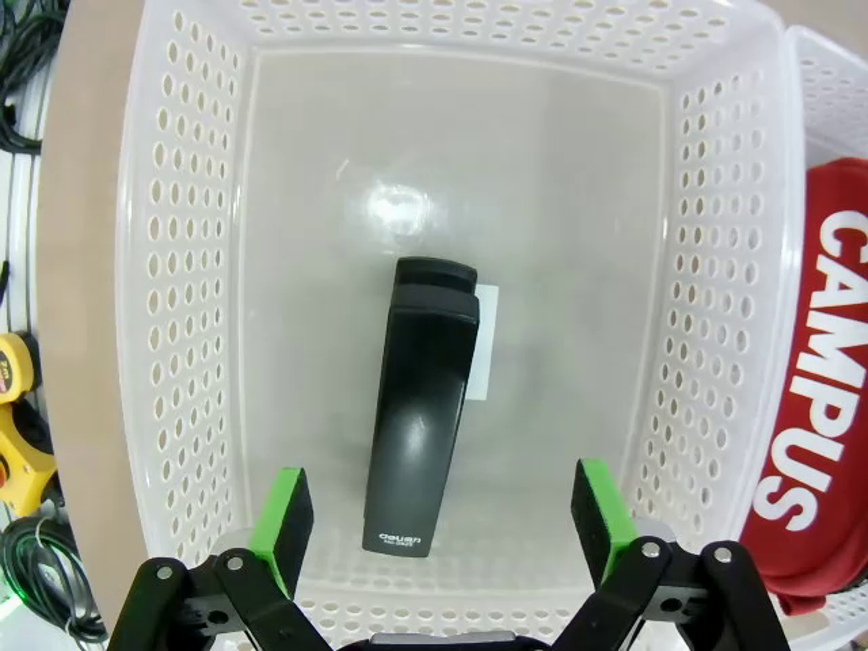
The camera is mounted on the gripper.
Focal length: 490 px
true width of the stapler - 3 centimeters.
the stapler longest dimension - 12 centimeters.
